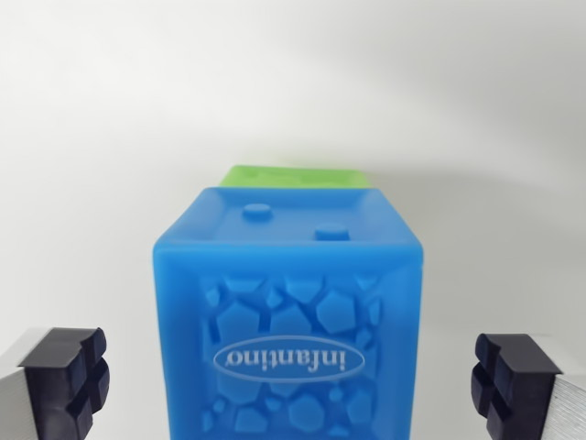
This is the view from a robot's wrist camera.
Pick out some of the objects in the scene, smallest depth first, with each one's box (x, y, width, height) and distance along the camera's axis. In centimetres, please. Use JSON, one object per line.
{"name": "blue toy block", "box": [154, 187, 268, 253], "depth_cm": 9.6}
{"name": "green toy block", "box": [220, 165, 152, 24], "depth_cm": 17.2}

